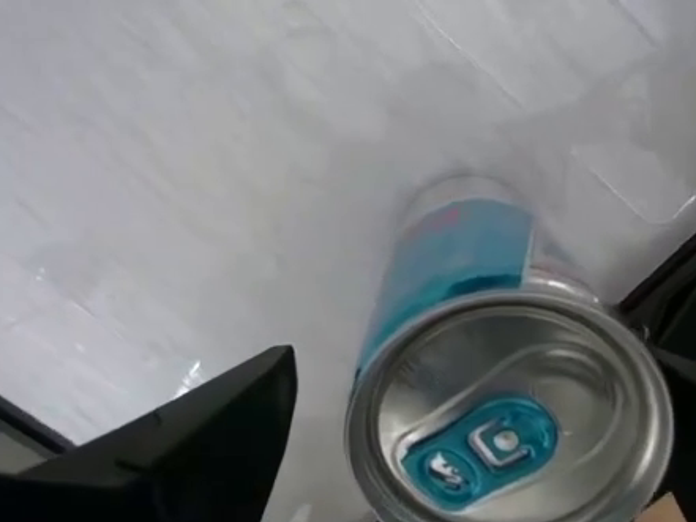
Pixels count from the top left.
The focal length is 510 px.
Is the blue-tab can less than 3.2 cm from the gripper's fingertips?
yes
